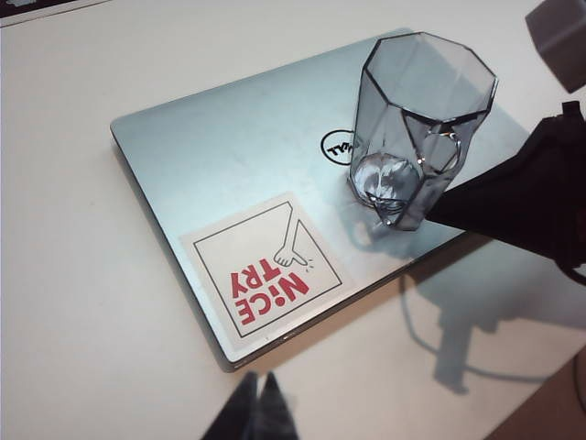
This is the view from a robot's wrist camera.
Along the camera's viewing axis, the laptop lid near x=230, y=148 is 34 cm out.
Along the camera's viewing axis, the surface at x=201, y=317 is 28 cm out.
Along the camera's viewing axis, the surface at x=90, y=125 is 37 cm out.
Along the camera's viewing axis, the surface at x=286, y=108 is 37 cm out.
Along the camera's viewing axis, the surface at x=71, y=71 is 40 cm out.
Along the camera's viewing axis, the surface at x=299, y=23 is 47 cm out.
